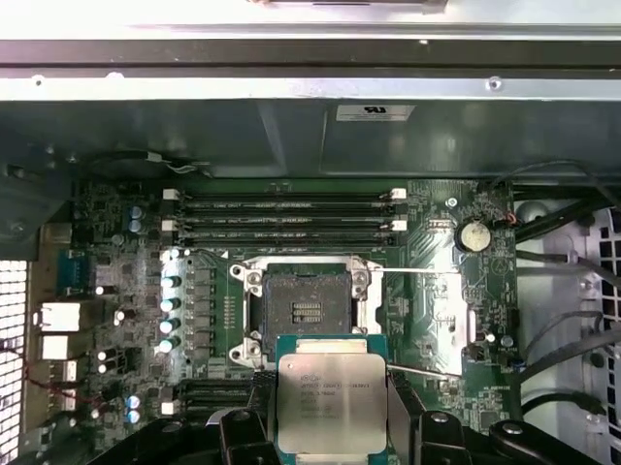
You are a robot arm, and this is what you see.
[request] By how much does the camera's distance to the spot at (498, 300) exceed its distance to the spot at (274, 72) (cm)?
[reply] 14.4 cm behind.
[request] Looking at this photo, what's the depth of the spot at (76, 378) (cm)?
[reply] I'd say 24.1 cm.
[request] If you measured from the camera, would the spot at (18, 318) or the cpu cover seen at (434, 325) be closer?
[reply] The spot at (18, 318) is closest.
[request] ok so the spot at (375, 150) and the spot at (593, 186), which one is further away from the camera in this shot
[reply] The spot at (593, 186), it's more distant.
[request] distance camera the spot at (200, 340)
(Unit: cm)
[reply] 25.0 cm or so.
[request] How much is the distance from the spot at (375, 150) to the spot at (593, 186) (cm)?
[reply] Estimated: 18.4 cm.
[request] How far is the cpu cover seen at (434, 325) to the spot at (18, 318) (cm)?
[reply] Looks like 25.3 cm.
